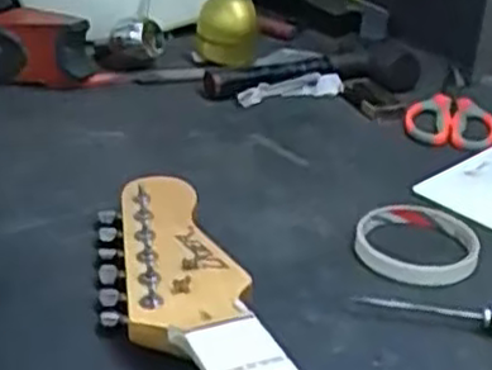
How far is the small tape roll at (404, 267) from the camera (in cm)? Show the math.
Edges: (354, 233), (479, 258)
True size ≈ 8.9 cm
Size in pixels = sqrt((479 - 354)^2 + (258 - 233)^2) = 127 px
Focal length ≈ 840 px
Distance from the camera = focal length * true size / size in pixels = 840 * 8.9 / 127 = 58.9 cm
